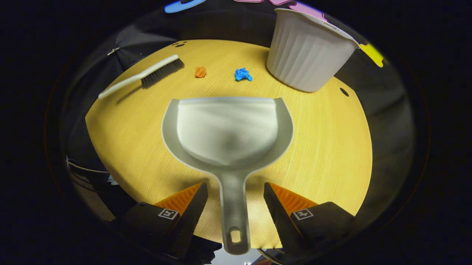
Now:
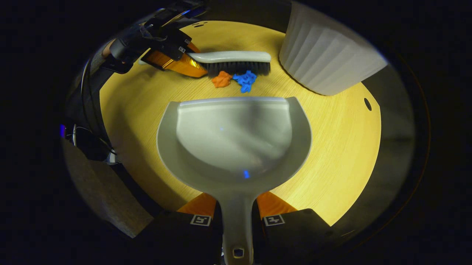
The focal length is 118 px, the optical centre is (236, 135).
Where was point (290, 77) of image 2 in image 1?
[281, 82]
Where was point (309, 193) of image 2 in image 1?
[333, 171]
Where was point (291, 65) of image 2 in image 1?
[282, 72]
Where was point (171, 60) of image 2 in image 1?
moved
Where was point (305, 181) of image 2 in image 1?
[326, 161]
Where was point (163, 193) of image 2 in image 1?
hidden
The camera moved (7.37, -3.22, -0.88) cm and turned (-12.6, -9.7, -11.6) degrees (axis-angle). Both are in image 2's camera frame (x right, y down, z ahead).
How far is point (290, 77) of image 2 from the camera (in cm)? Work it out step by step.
Same point in image 1: (281, 82)
Lens distortion: too large to triangulate
Estimated depth ≈ 21.0 cm
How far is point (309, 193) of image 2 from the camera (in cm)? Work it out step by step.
Same point in image 1: (333, 171)
Lens distortion: too large to triangulate
Estimated depth ≈ 16.4 cm
